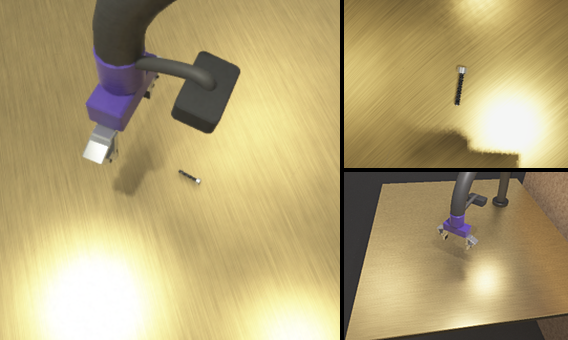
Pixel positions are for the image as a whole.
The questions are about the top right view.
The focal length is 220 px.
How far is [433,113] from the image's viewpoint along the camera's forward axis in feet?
0.66

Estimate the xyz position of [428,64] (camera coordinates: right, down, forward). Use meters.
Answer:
(-0.025, -0.018, 0.202)

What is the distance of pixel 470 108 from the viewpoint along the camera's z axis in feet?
0.66

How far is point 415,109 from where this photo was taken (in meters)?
0.20

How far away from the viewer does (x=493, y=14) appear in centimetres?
19.7

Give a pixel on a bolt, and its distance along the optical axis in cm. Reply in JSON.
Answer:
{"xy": [461, 83], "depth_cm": 19.3}

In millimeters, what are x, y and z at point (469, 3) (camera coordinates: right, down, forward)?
(12, -75, 199)

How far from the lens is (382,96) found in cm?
20.6

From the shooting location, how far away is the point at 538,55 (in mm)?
194

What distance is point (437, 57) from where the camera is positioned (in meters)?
0.20

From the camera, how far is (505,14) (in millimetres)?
196
